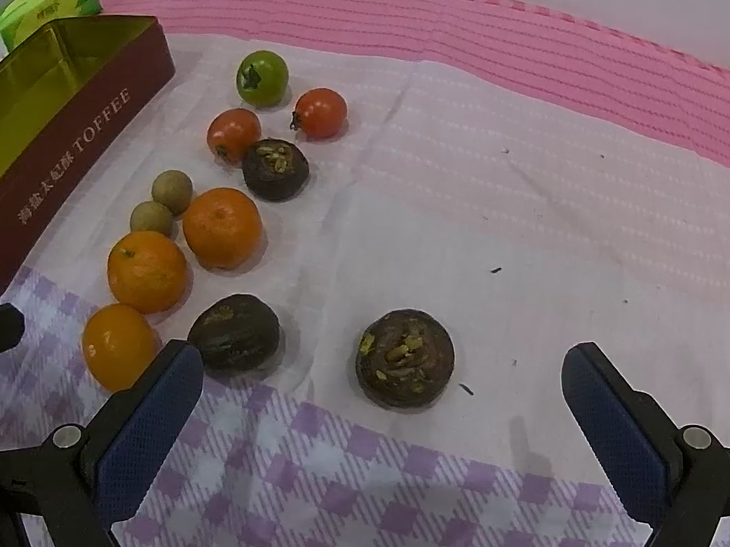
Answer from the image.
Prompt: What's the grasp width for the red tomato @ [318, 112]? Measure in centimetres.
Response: approximately 3.1 centimetres

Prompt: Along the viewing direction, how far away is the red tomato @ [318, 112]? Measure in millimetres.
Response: approximately 249 millimetres

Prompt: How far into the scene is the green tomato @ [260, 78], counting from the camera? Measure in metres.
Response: approximately 0.261 metres

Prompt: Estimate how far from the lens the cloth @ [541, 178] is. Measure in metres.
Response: approximately 0.250 metres

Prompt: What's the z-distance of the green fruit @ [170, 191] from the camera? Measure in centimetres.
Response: approximately 21.5 centimetres

